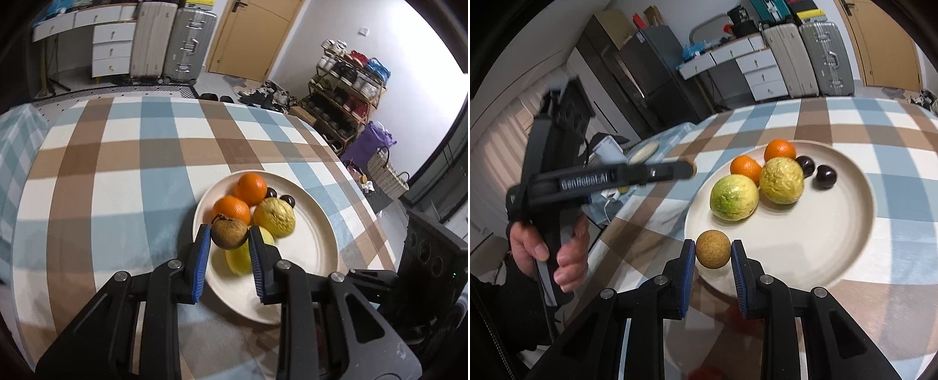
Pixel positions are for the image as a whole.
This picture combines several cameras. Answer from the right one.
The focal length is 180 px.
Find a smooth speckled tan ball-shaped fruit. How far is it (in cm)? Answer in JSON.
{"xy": [713, 252], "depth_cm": 11.5}
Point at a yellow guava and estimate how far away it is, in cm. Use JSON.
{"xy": [781, 180], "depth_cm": 15.2}
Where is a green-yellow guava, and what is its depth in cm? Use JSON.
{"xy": [733, 200], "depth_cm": 16.7}
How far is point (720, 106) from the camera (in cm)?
203.4
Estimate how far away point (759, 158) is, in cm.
22.9
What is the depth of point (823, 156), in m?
0.177
